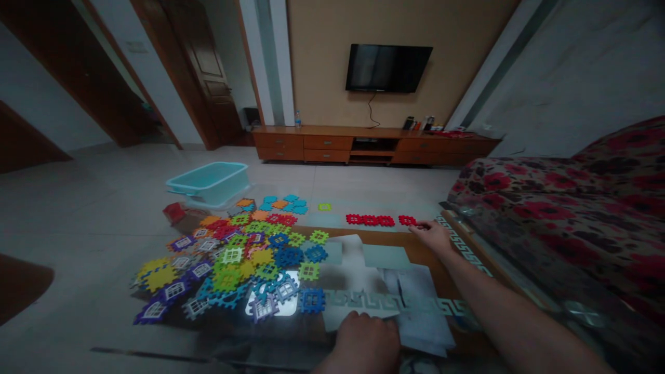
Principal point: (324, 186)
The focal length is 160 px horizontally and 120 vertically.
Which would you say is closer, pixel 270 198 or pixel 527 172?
pixel 270 198

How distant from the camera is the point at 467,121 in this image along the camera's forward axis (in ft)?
5.868

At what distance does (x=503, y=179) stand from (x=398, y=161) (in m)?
1.106

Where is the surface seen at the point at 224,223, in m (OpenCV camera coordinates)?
(-0.328, 0.161, 0.529)

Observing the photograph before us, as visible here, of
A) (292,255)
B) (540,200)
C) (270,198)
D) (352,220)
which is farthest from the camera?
(540,200)

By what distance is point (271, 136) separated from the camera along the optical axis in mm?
1638

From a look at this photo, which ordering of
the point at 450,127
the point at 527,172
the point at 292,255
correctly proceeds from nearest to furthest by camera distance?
the point at 292,255 → the point at 527,172 → the point at 450,127

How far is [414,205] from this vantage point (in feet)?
5.022

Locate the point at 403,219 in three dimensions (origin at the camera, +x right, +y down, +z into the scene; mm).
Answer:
(274, 151, 552)

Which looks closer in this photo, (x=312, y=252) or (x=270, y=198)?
(x=312, y=252)

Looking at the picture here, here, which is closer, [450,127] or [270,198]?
[270,198]

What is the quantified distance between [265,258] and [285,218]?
179mm

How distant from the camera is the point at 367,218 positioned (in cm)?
57.6

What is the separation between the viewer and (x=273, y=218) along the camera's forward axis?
56.2 cm

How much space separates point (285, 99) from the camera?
1675mm

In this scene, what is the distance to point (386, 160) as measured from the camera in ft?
6.416

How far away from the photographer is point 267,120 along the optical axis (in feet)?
6.179

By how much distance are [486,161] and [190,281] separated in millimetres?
1465

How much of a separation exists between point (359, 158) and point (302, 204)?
1456 mm

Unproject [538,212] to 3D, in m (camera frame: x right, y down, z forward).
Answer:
(0.942, 0.152, 0.701)

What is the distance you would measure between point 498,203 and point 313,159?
1532 mm

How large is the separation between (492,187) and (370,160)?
1191 millimetres

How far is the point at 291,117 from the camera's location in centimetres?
184.2
